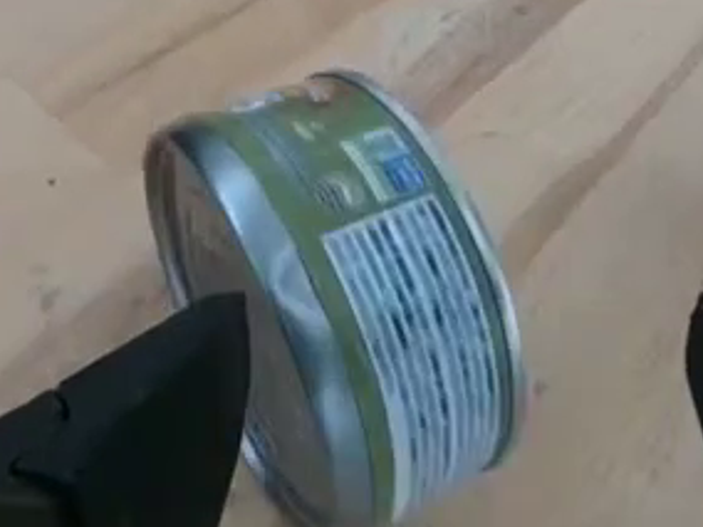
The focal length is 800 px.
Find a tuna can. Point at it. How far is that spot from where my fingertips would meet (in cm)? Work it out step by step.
Where the fingertips would meet: pixel (464, 319), depth ~ 10.9 cm
Tuna can: pixel (310, 206), depth ~ 11.9 cm
Forward = object depth - fingertip depth = 11.9 - 10.9 = 1.0 cm
Right of the fingertips ~ -2.2 cm
Down from the fingertips ~ -1.5 cm
Straight-line distance = sqrt(forward**2 + right**2 + down**2) = sqrt(1.0**2 + (-2.2)**2 + (-1.5)**2) = 2.8 cm
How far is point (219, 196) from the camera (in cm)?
12.1
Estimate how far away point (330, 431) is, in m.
0.116
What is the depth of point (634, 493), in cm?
19.6
